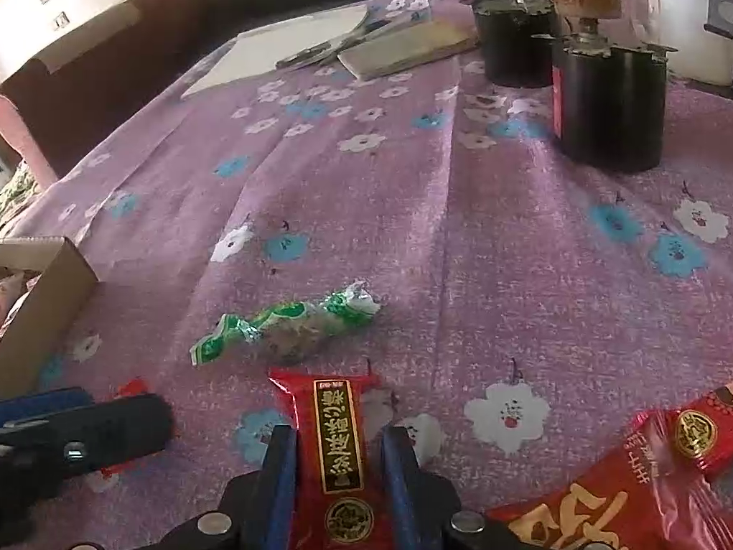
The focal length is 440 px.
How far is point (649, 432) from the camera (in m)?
0.090
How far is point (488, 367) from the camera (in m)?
0.135
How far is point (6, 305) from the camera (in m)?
0.244
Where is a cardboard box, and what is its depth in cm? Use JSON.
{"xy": [59, 295], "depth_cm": 21.4}
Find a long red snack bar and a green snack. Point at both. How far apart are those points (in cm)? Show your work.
Long red snack bar: at (342, 532), depth ≈ 10.4 cm
Green snack: at (286, 331), depth ≈ 15.4 cm
Offset in the image plane ≈ 5.4 cm
Depth offset = 15.4 − 10.4 = 5.0 cm
Total distance = √(offset in the image plane² + depth offset²) = √(5.4² + 5.0²) = 7.4 cm
